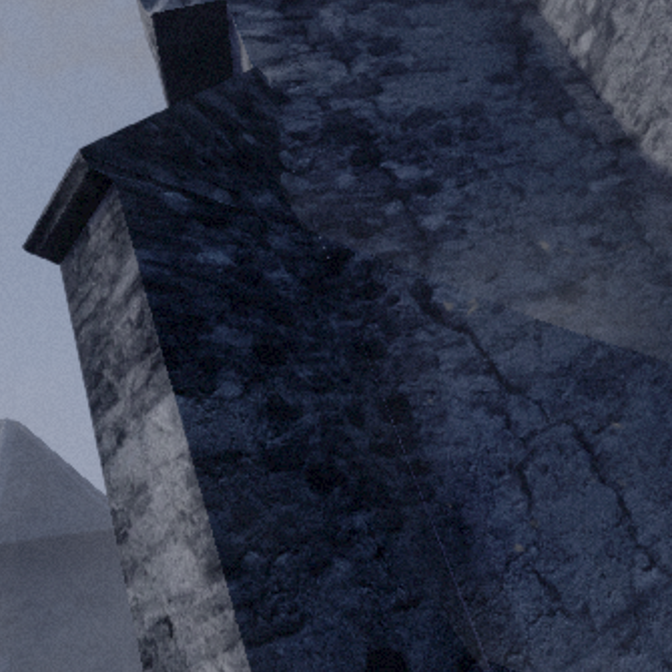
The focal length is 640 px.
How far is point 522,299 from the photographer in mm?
3684

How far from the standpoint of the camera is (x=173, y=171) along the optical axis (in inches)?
129

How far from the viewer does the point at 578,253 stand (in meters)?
3.87

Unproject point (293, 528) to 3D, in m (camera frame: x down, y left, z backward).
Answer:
(0.74, 0.14, -2.50)

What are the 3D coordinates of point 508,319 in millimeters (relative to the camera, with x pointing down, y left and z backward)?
(-92, -1012, -3611)

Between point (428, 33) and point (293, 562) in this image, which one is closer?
point (293, 562)

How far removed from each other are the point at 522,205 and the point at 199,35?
2730 mm

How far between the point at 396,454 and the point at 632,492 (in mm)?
1252

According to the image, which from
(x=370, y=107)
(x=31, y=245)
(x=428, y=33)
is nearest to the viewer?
(x=31, y=245)

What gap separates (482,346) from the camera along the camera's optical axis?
352 centimetres

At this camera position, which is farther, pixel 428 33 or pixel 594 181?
pixel 428 33

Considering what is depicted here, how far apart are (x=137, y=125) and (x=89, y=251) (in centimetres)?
65

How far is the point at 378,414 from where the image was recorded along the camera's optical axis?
128 inches

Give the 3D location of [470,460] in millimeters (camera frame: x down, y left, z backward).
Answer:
(633, -696, -3190)

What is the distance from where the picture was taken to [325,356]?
10.6 ft

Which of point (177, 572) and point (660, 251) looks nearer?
point (177, 572)

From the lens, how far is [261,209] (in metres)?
3.63

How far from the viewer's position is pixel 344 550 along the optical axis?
8.53 ft

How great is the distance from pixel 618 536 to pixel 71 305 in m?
2.88

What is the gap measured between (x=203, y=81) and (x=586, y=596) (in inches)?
181

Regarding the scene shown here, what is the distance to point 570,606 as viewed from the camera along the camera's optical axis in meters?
2.86

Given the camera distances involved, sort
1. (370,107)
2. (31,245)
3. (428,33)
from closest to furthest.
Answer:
(31,245), (370,107), (428,33)

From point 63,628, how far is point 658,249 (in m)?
14.4
